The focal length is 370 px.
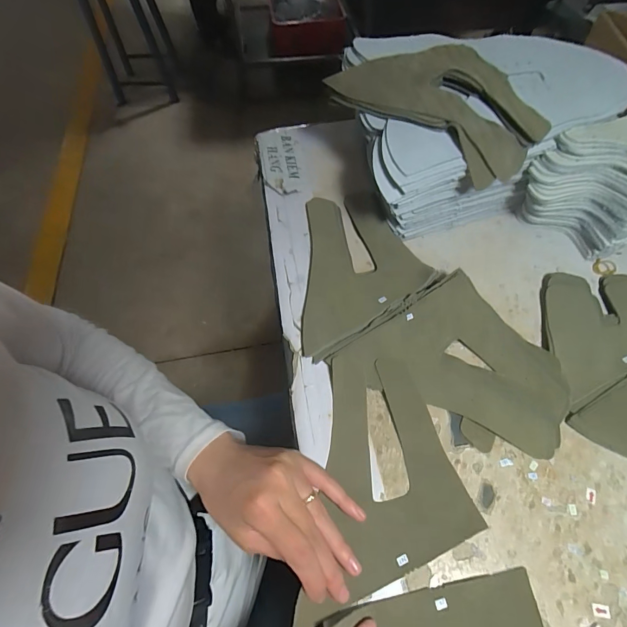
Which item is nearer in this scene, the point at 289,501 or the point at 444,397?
the point at 289,501

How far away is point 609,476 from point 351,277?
0.918 feet

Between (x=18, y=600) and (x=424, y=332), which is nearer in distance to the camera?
(x=18, y=600)

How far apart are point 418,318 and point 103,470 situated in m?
0.260

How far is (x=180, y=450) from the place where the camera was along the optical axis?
0.299 meters

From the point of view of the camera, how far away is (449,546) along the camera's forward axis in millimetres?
257

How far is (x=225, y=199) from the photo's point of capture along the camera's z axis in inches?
66.10

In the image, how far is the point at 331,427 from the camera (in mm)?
309

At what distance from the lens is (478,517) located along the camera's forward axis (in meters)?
0.262

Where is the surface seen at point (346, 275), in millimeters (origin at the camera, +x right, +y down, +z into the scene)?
(35, -38, 372)

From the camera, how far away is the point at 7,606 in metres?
0.157

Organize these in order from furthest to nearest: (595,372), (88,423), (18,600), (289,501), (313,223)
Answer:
1. (313,223)
2. (595,372)
3. (289,501)
4. (88,423)
5. (18,600)

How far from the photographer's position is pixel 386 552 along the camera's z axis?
0.855 ft

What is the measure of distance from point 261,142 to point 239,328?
3.122 ft

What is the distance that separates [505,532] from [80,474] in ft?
0.925

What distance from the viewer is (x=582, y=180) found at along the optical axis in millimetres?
325

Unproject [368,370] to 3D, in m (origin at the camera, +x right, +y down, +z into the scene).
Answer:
(0.051, 0.051, 0.323)

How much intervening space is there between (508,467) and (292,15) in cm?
282.0

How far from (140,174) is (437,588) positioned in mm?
2093

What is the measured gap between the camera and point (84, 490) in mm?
195

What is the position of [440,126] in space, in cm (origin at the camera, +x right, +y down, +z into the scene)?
(11.2, -16.2, 31.3)

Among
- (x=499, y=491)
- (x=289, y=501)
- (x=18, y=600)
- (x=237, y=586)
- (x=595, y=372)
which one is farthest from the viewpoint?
(x=237, y=586)

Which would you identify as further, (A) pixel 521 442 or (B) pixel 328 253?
(B) pixel 328 253
